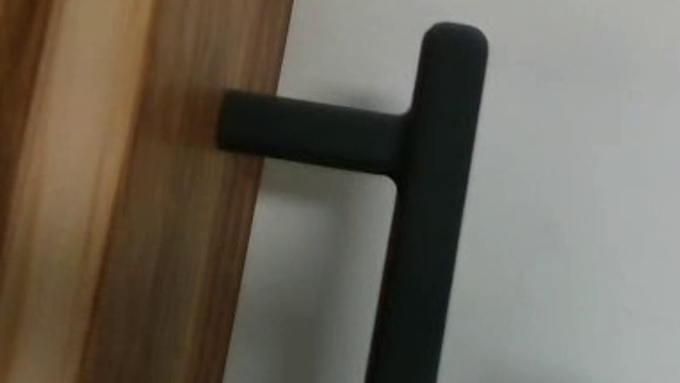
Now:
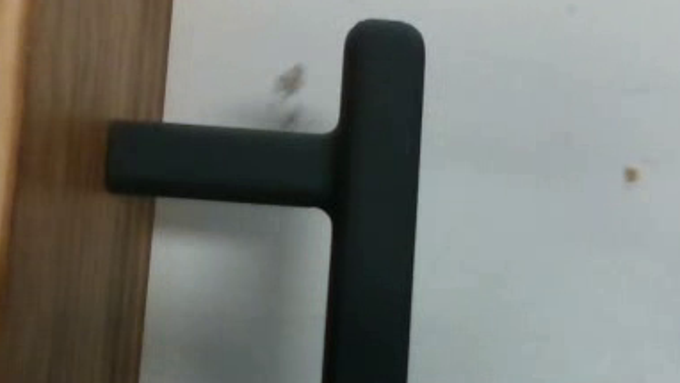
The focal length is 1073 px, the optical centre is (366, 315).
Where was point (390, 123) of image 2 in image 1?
moved
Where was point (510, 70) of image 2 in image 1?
out of view
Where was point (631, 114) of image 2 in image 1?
out of view
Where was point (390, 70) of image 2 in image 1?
moved
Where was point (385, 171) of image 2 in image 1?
moved
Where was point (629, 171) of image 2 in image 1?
out of view
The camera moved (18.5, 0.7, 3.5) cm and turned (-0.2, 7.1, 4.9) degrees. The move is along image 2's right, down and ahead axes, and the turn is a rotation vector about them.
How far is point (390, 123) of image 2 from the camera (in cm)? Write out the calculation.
In image 1: it moved, so can't triangulate
Estimated depth ≈ 16.9 cm
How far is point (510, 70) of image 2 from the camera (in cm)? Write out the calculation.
In image 1: out of view, so can't triangulate
Estimated depth ≈ 26.1 cm
